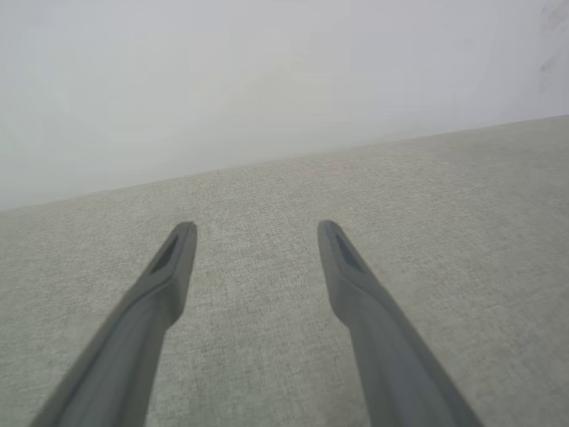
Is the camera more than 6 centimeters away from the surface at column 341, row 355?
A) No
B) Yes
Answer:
B)
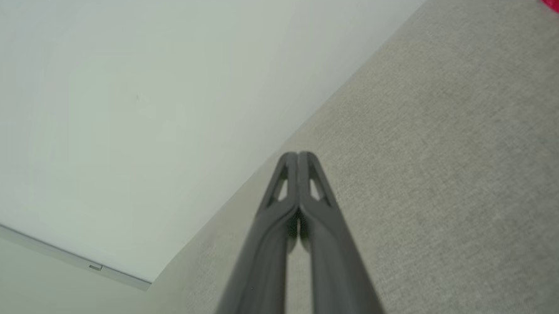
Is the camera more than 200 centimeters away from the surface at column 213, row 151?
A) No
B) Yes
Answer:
A)
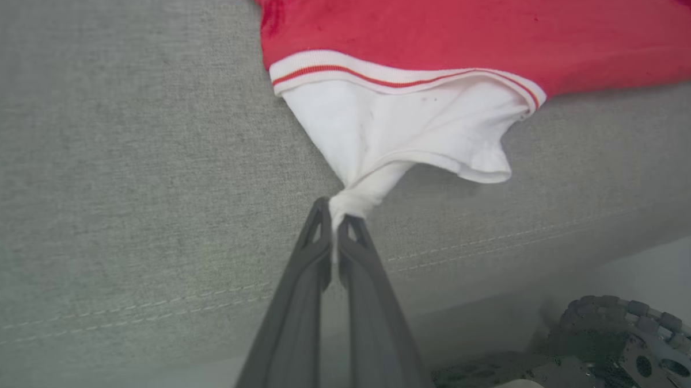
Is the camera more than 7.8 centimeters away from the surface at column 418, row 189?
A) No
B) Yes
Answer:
B)
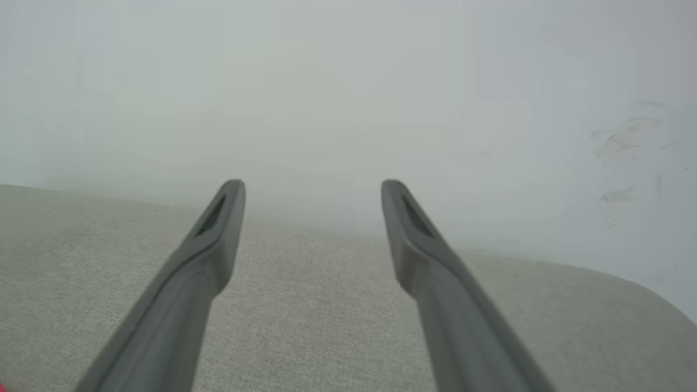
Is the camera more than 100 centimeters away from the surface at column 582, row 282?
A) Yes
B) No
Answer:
B)
